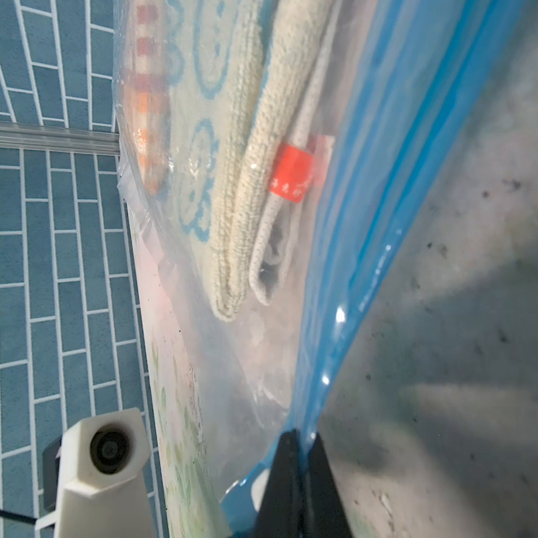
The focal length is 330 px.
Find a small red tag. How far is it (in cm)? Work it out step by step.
Position in the image: (290, 181)
Edge pixels: (274, 167), (310, 179)
Span in pixels = √((310 − 274)² + (179 − 167)²) = 38 px
Real span ≈ 1.4 cm
Distance from the camera = focal length × real span ÷ span in pixels = 330 × 1.4 ÷ 38 = 12.2 cm
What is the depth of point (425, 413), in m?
0.091
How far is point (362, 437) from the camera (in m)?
0.113
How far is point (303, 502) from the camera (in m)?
0.073
